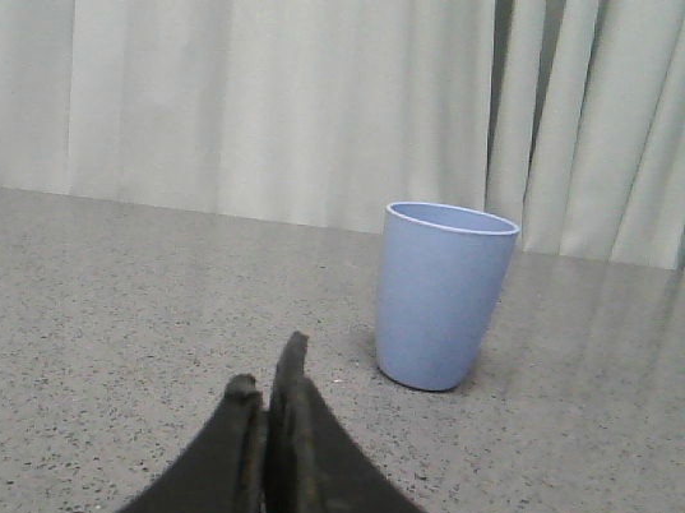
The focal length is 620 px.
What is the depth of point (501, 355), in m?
0.463
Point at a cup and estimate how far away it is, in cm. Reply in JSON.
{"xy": [445, 254], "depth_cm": 34.8}
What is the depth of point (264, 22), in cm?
72.2
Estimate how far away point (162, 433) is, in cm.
30.4
